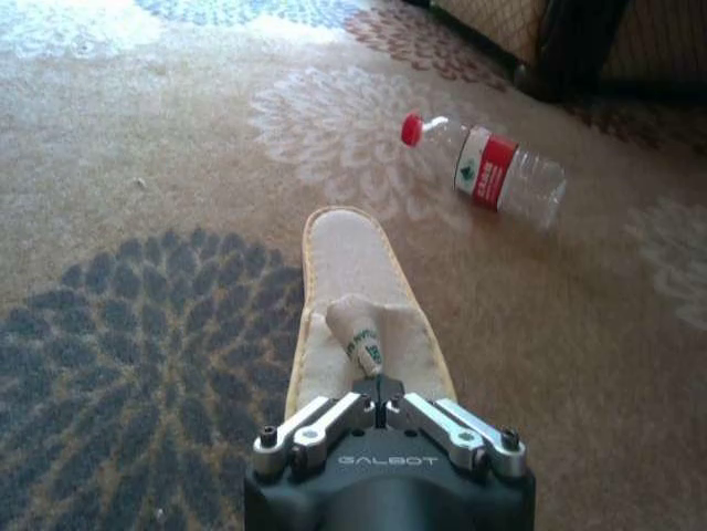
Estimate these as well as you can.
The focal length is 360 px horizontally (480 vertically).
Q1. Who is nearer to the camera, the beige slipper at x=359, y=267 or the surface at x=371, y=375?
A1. Looks like the surface at x=371, y=375.

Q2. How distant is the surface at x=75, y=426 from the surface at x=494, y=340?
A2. Close to 0.30 m.

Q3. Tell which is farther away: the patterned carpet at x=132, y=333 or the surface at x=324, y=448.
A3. That would be the patterned carpet at x=132, y=333.

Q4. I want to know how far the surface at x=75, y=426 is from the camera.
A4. 0.21 m.

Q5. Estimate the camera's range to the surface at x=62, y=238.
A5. Roughly 0.30 m.

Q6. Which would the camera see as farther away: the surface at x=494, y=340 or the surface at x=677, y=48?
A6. The farther one is the surface at x=677, y=48.

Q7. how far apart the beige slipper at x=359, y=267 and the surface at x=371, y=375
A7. Close to 0.11 m.

